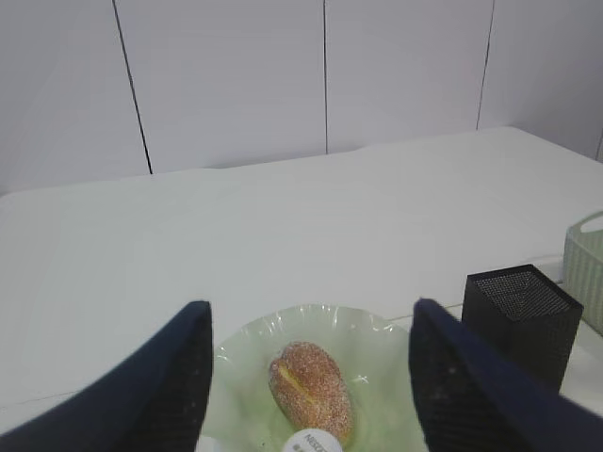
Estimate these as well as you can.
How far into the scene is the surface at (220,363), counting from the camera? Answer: around 0.450 meters
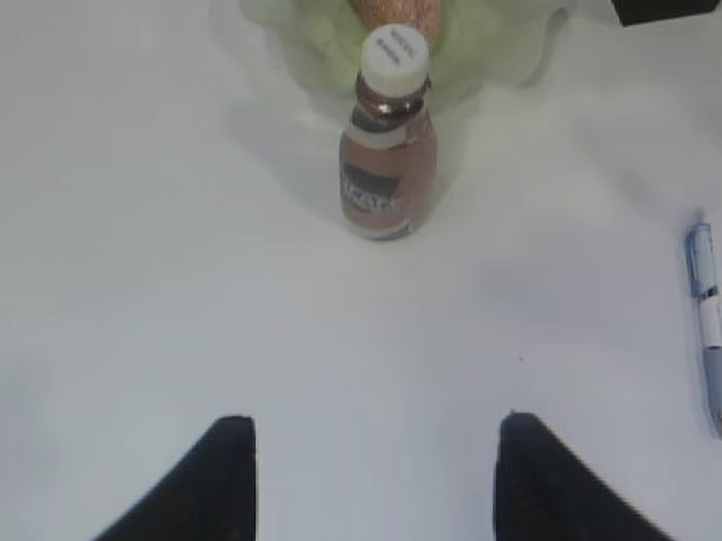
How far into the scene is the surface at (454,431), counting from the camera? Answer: around 0.453 meters
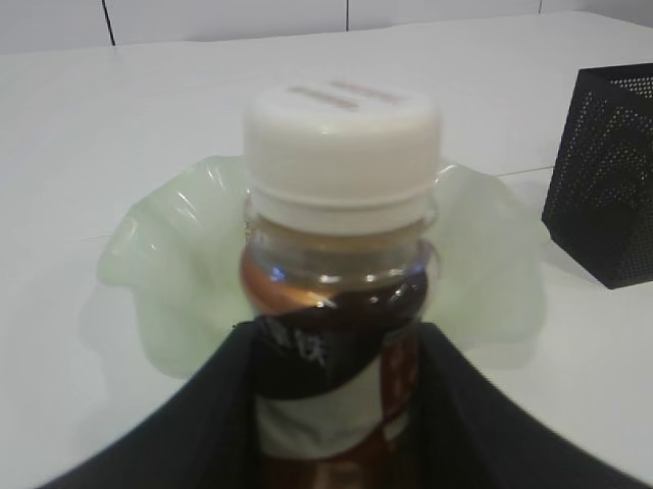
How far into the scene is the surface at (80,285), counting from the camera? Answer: around 0.309 meters
